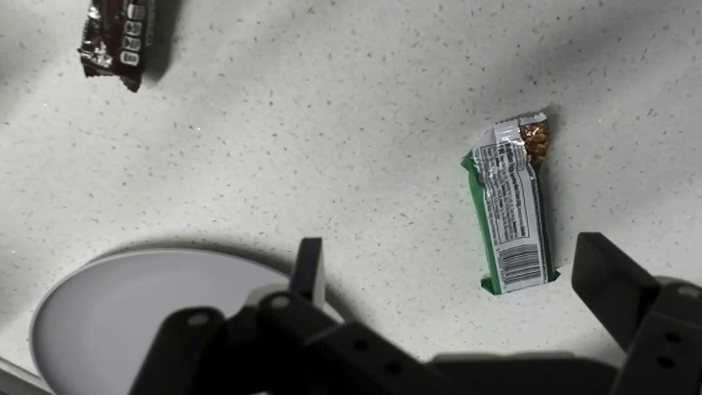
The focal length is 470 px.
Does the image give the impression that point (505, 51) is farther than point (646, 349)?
Yes

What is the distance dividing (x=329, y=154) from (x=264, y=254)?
0.10 metres

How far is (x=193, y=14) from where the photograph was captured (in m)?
0.25

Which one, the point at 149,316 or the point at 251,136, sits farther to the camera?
the point at 149,316

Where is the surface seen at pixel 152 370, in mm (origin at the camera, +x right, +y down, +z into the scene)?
(-38, 33, 90)

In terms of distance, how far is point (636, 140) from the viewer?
284 millimetres

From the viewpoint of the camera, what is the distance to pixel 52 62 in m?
0.26

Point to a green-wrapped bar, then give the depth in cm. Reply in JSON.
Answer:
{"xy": [514, 213], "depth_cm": 28.6}

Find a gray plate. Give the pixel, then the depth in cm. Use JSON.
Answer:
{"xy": [140, 308], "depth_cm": 36.3}

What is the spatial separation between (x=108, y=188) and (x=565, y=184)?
0.972 feet

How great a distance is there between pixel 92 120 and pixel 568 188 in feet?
0.98

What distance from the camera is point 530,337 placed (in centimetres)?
38.4

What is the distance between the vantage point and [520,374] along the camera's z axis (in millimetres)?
88

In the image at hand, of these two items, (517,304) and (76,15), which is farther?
(517,304)

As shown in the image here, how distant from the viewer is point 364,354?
86mm

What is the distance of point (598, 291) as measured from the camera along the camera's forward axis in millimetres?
142

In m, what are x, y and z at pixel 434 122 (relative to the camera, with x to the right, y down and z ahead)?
(0.050, -0.045, 0.278)

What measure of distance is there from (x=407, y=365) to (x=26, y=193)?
31.8 centimetres

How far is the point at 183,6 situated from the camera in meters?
0.24
